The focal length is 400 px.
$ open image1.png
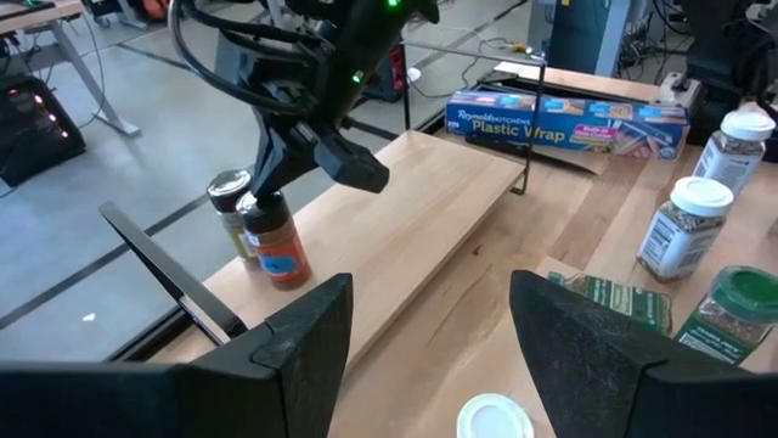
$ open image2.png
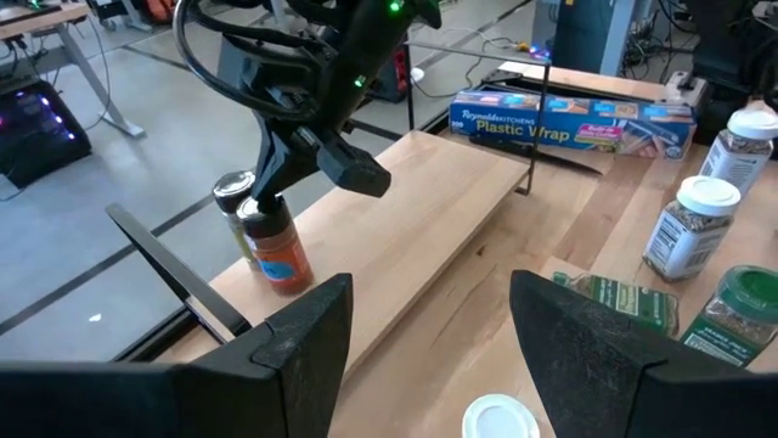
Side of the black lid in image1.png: left.
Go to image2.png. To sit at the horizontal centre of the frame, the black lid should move right.
